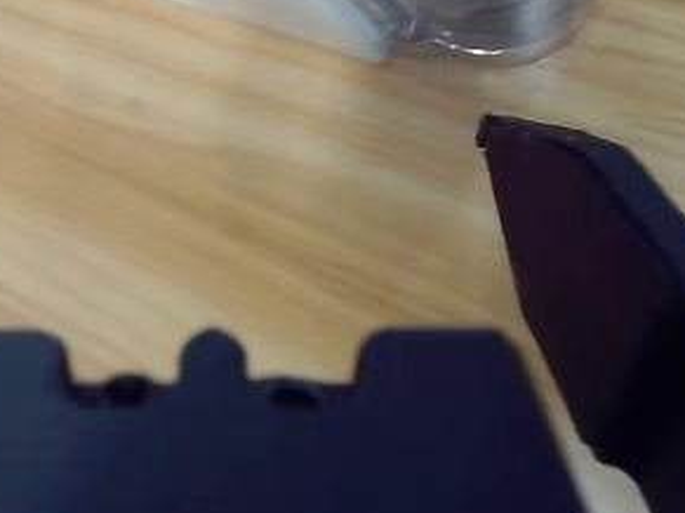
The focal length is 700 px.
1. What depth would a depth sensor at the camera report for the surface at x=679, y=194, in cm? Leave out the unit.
27.3
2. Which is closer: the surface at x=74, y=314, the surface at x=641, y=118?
surface at x=641, y=118
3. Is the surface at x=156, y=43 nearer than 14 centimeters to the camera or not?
no
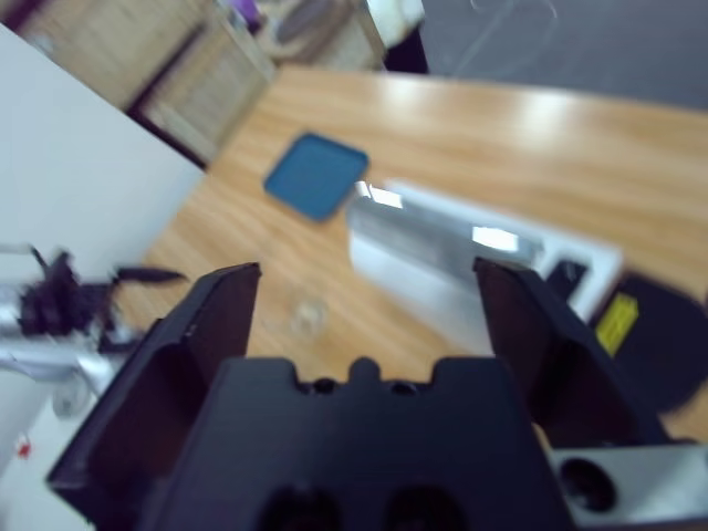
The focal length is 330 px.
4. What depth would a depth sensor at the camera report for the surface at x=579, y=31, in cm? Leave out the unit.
141.3
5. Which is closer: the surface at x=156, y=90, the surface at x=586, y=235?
surface at x=586, y=235
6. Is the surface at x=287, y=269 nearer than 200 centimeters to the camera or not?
yes
